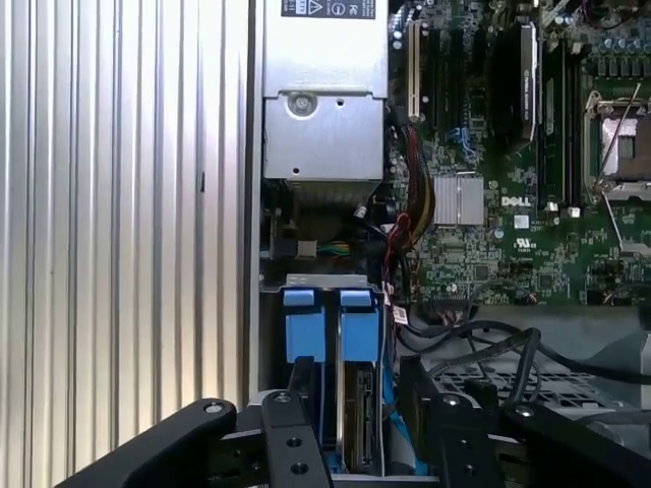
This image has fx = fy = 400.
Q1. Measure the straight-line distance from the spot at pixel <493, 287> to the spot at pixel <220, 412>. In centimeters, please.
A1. approximately 31.4 cm

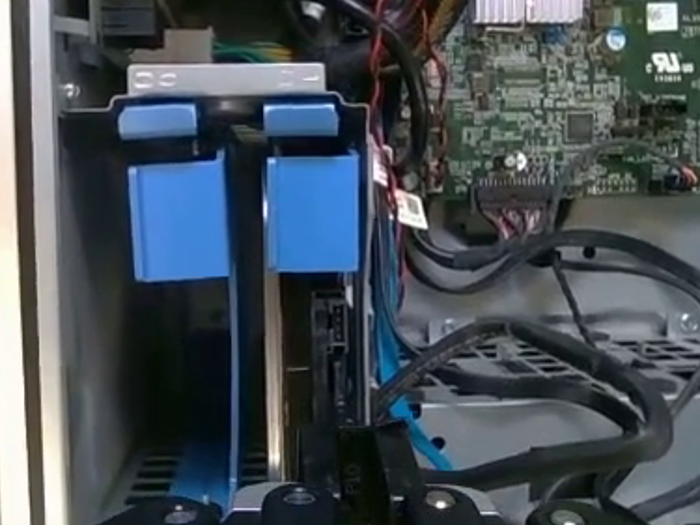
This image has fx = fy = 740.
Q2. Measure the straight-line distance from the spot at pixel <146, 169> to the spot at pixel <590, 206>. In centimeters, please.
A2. approximately 22.2 cm

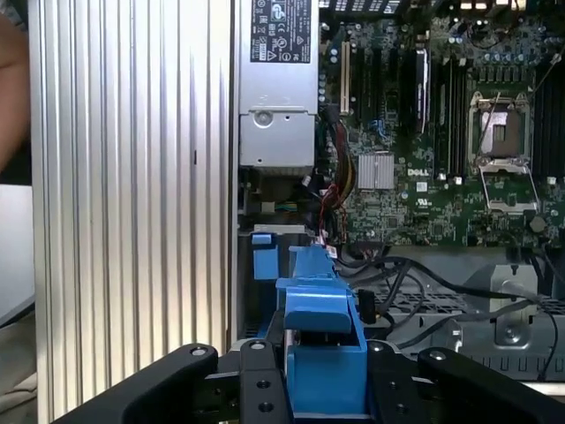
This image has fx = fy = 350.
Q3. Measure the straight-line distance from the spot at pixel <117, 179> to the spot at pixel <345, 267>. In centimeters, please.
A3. approximately 31.8 cm

